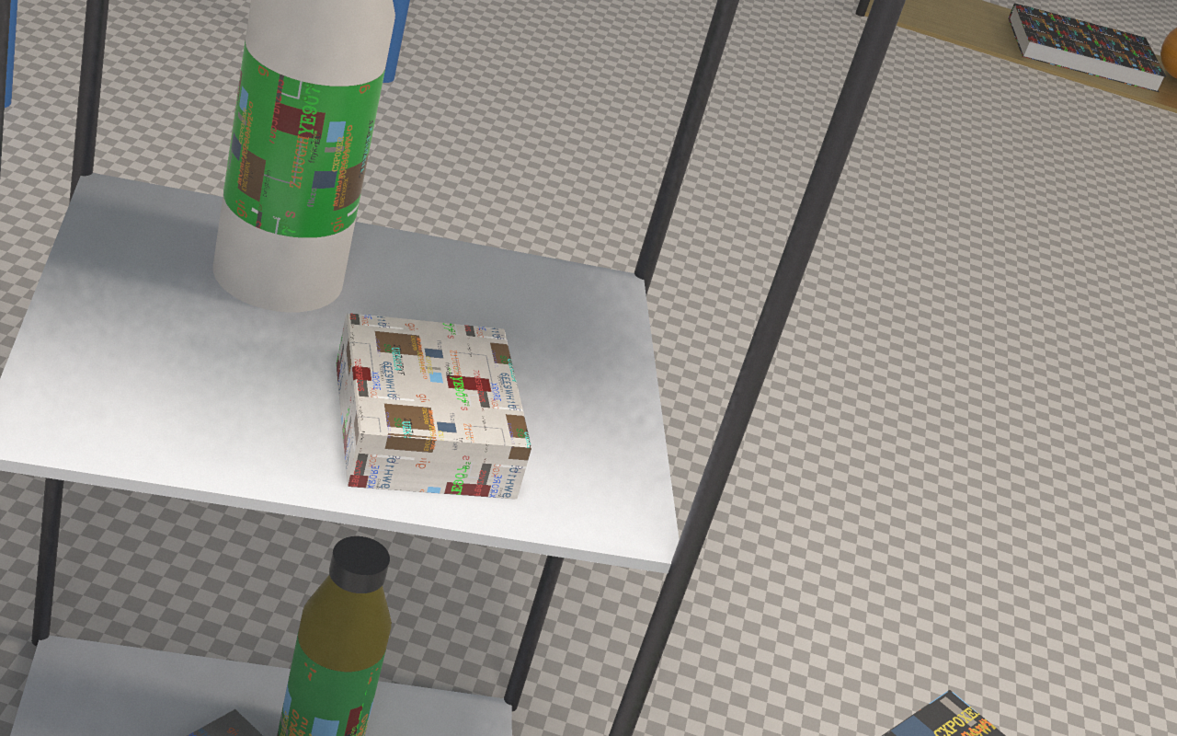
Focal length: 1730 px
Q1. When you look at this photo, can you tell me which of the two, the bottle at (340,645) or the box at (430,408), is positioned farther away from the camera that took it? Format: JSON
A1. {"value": "bottle"}

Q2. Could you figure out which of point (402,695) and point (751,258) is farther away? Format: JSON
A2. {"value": "point (751,258)"}

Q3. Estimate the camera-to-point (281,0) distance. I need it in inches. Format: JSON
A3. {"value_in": 27.6}

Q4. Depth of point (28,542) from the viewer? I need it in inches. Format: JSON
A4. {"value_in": 42.2}

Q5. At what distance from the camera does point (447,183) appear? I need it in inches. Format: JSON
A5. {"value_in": 61.6}

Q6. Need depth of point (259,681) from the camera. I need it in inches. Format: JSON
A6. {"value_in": 40.1}

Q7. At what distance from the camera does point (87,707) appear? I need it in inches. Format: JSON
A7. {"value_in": 38.2}

